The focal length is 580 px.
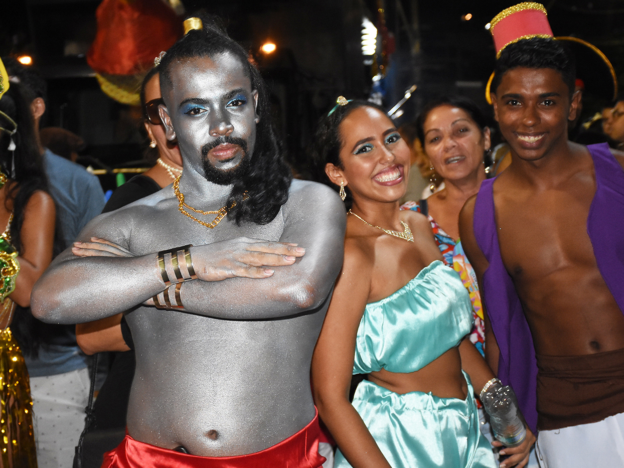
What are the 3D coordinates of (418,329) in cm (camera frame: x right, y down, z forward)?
(37, 33, 202)

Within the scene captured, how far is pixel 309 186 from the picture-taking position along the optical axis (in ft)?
5.65

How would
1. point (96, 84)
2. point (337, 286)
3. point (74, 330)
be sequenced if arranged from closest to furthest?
point (337, 286)
point (74, 330)
point (96, 84)

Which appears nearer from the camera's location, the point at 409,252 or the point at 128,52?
the point at 409,252

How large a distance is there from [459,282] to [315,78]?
5306 millimetres

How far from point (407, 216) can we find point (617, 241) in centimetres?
84

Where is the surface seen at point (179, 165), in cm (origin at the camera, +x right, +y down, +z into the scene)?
(-56, -29, 245)

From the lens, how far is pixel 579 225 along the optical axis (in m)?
2.43

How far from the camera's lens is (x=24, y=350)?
280 centimetres

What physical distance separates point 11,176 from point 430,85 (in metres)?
14.4

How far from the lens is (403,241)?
2281mm

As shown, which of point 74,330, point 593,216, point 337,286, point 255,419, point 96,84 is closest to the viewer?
point 255,419

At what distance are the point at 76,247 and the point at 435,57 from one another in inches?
638

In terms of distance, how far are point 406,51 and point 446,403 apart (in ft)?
57.9

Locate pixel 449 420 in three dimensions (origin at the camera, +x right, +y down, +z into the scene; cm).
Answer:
(48, 65, 203)

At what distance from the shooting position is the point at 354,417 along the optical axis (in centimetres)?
189

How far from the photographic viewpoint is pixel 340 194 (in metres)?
2.35

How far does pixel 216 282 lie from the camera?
1.46 m

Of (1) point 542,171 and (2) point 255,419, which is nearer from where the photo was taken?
(2) point 255,419

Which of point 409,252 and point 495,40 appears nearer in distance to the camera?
point 409,252

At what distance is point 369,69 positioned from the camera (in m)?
10.4

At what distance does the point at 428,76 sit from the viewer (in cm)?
1603

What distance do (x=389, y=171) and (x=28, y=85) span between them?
7.25 feet
